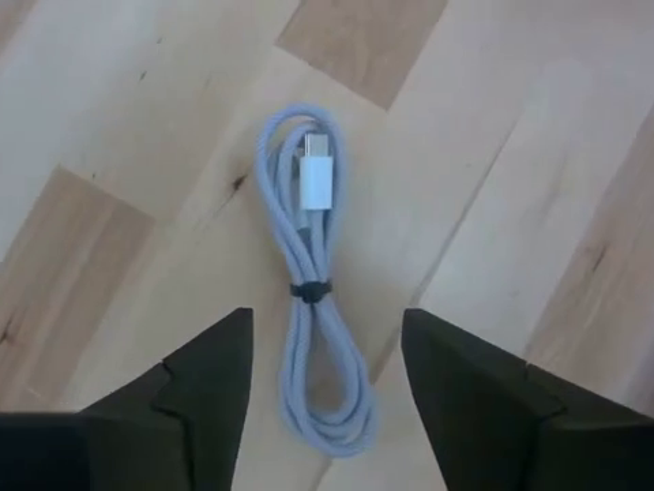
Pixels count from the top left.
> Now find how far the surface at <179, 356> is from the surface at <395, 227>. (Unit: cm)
10.5 centimetres.
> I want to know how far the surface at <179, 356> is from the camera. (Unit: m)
0.074 metres.
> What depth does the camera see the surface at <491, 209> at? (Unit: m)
0.169 metres.
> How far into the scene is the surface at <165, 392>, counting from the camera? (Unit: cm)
6.2 centimetres.
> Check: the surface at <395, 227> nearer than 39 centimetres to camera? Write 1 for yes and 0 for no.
1
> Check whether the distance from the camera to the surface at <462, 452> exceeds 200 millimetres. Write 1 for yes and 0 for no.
0
